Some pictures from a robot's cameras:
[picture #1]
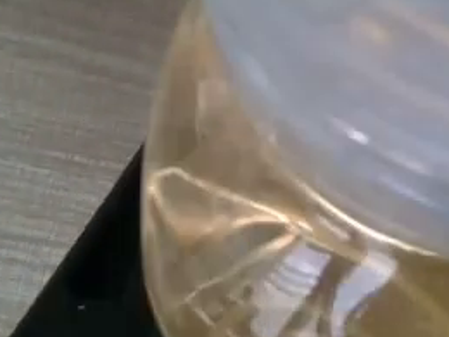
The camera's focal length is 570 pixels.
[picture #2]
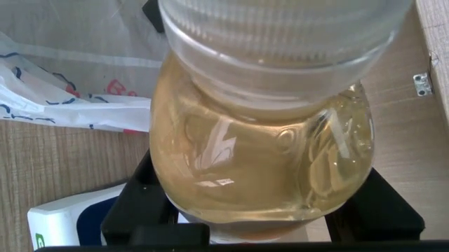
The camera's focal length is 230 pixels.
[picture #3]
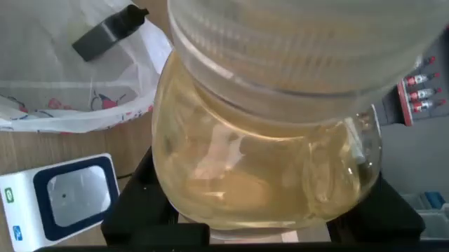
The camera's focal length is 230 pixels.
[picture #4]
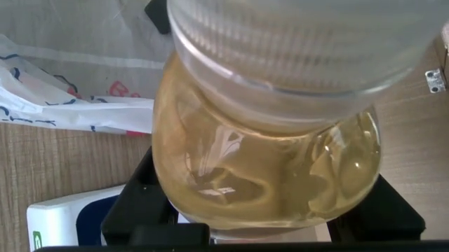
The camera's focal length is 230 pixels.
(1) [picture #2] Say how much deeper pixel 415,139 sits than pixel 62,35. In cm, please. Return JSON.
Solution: {"result_cm": 13.2}
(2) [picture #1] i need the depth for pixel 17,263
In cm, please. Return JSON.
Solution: {"result_cm": 18.1}
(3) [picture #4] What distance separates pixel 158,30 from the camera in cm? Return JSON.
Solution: {"result_cm": 27.9}
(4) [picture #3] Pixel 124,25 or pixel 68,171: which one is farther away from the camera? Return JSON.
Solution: {"result": "pixel 124,25"}
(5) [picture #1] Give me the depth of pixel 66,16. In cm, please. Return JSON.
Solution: {"result_cm": 20.2}
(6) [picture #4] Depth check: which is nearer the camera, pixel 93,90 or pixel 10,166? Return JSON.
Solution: {"result": "pixel 10,166"}
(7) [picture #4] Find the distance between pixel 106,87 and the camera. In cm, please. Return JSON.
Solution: {"result_cm": 23.1}
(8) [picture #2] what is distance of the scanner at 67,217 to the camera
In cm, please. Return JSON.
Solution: {"result_cm": 14.1}
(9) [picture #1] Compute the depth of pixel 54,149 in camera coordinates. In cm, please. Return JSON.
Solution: {"result_cm": 19.1}
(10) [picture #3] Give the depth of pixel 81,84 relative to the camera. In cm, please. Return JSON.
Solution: {"result_cm": 38.7}
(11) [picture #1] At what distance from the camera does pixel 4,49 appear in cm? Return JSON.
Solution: {"result_cm": 19.8}
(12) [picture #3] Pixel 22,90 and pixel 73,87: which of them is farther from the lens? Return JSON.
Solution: {"result": "pixel 73,87"}
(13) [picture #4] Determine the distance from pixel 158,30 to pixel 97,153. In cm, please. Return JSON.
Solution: {"result_cm": 16.5}
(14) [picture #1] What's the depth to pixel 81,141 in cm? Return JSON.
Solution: {"result_cm": 19.2}
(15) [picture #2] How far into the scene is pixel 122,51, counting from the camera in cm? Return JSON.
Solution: {"result_cm": 25.2}
